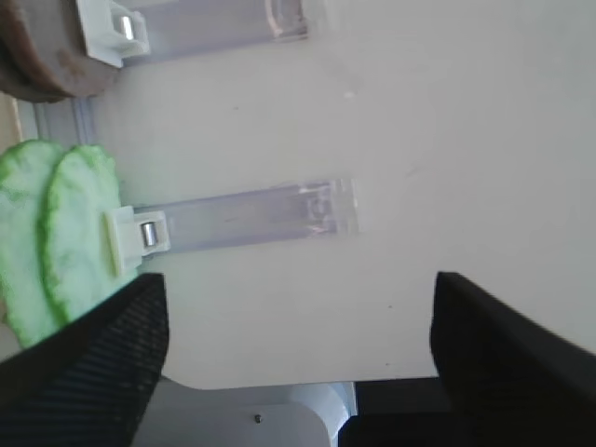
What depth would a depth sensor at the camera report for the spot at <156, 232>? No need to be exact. As far as I can tell, the spot at <156, 232> is 286 mm from the camera.
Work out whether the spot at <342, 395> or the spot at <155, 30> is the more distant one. Given the spot at <342, 395> and the spot at <155, 30>, the farther one from the lens is the spot at <342, 395>.
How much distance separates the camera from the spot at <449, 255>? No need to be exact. The z-distance from the camera to the spot at <449, 255> is 282 mm.
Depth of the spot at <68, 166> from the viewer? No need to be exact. The spot at <68, 166> sits 225 mm from the camera.
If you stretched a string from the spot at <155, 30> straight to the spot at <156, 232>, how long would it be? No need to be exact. From the spot at <155, 30> to the spot at <156, 232> it is 126 mm.
